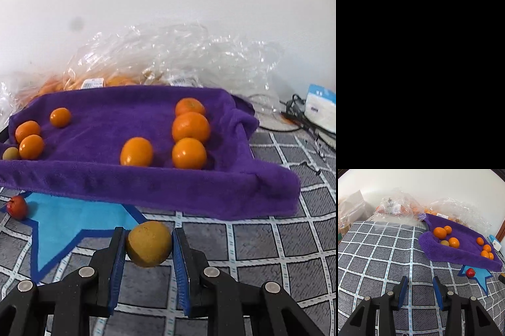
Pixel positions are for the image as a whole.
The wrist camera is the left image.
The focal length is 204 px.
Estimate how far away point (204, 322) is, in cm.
10.4
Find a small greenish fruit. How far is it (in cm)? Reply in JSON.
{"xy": [10, 154], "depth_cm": 21.9}
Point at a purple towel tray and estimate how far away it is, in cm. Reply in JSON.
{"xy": [112, 185], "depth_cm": 16.8}
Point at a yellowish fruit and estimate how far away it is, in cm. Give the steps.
Position in the image: (149, 243)
Endpoints: (148, 221), (148, 267)
Apparent span = 267 - 221 = 46 px
True span ≈ 2.6 cm
Depth = focal length * true span / apparent span = 204 * 2.6 / 46 = 11.5 cm
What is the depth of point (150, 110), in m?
0.30
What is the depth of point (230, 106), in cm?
24.5
